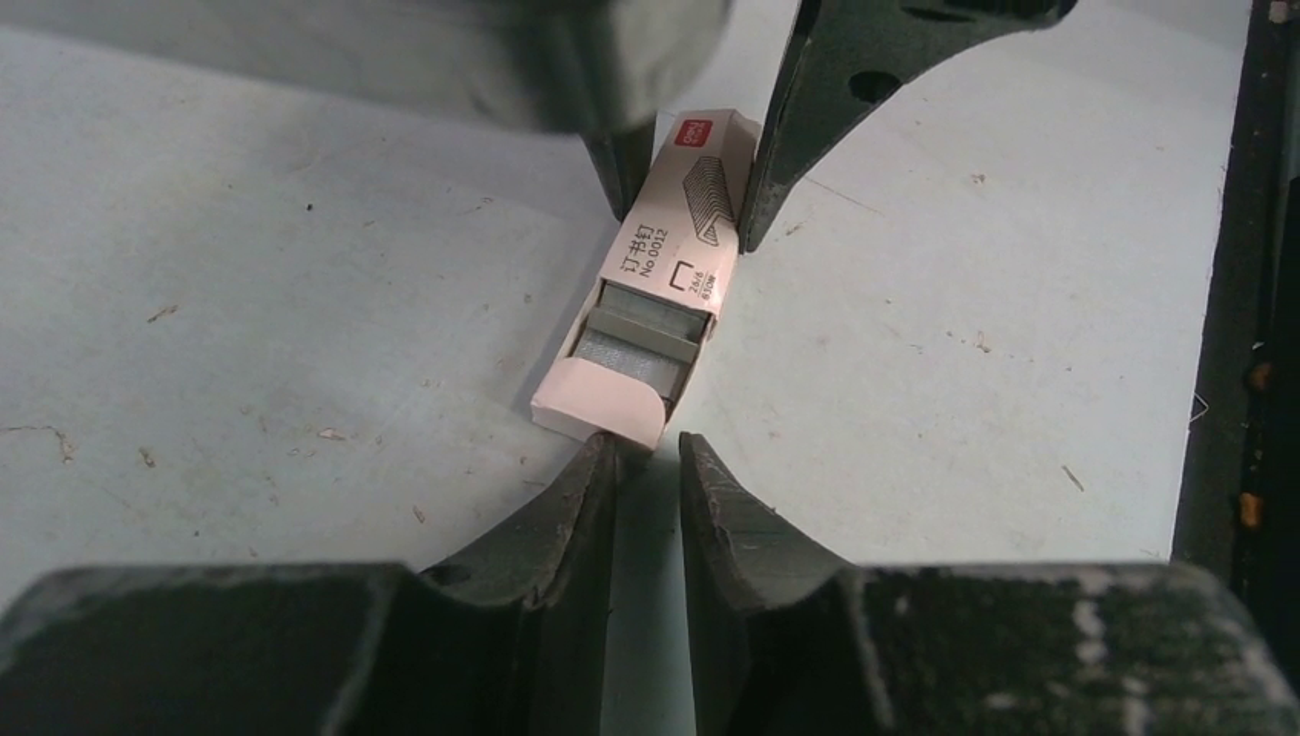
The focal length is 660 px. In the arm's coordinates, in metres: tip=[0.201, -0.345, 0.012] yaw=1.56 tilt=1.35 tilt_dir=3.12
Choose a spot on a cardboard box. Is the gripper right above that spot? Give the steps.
Cardboard box: pixel (615, 382)
Going straight down, the gripper lands at: (646, 448)
Gap right in the picture ≈ -0.007 m
Gap up in the picture ≈ 0.012 m
Picture right, in the arm's axes = (cos(yaw), sin(yaw)) = (cos(1.56), sin(1.56)) = (0.011, 1.000)
Picture up, in the arm's axes = (-sin(yaw), cos(yaw)) = (-1.000, 0.011)
Move = gap right × picture right + gap up × picture up = -0.007 × (0.011, 1.000) + 0.012 × (-1.000, 0.011) = (-0.012, -0.007) m
New position = tip + move = (0.201, -0.345) + (-0.012, -0.007) = (0.189, -0.352) m
Length of the move = √((-0.012)² + (-0.007)²) = 0.014 m
Lined up (within 0.02 m)? 0.014 < 0.02, so yes
